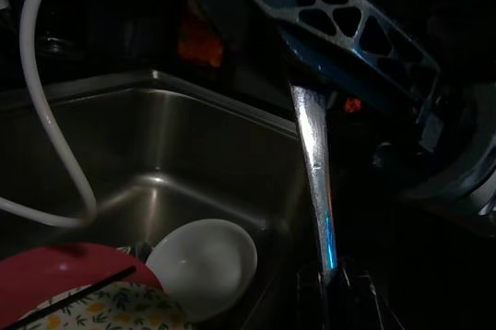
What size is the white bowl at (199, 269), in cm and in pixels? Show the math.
True size ≈ 13.3 cm
Opposite edges: (171, 295), (244, 231)
Apparent size = √((244 - 171)² + (295 - 231)²) = 97 px
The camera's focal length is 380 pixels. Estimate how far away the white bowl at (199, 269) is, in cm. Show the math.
Distance from the camera = focal length · true size / apparent size = 380 · 13.3 / 97 = 52.1 cm
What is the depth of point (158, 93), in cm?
62.2
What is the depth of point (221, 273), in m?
0.54
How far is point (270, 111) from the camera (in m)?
0.66
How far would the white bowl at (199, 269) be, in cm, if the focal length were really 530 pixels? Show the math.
Distance from the camera = focal length · true size / apparent size = 530 · 13.3 / 97 = 72.7 cm
